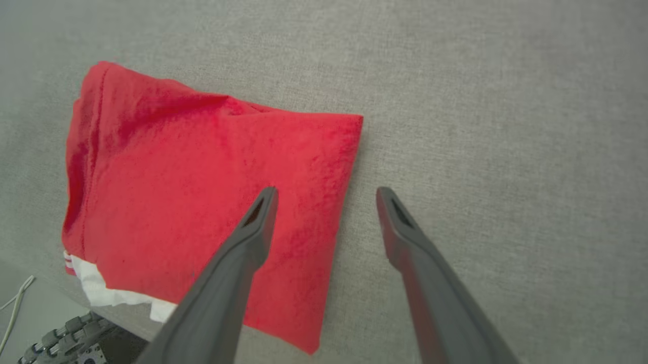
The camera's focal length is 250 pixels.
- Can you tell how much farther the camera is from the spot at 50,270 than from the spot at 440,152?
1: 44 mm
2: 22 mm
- 1
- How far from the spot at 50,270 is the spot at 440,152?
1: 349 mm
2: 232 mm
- 1
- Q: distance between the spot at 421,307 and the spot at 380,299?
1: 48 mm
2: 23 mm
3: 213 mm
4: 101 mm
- 4
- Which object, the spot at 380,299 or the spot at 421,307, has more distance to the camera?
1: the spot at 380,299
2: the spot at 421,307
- 1
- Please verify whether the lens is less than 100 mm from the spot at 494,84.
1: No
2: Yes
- 1
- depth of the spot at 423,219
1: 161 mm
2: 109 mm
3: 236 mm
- 1
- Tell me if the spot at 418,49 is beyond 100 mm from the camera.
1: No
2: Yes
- 2
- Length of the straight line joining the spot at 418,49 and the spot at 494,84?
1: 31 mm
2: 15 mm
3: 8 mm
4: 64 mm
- 4
